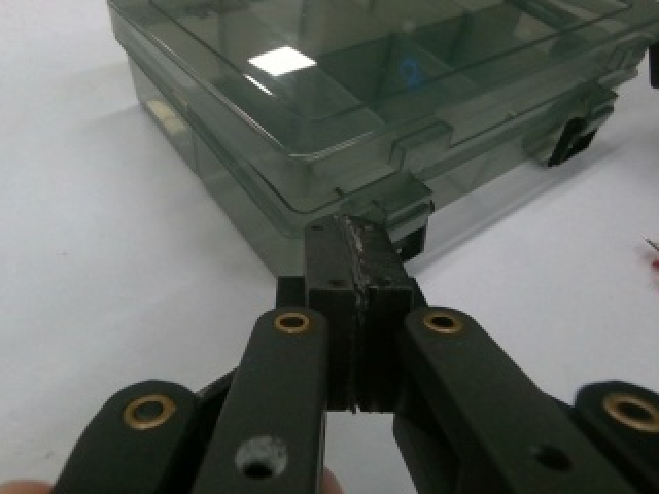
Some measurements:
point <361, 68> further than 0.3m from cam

no

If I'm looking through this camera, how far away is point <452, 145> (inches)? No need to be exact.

6in

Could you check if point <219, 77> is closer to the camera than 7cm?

no

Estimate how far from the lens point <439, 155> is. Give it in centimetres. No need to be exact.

14cm

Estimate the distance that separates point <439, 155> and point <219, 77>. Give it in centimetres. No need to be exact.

7cm

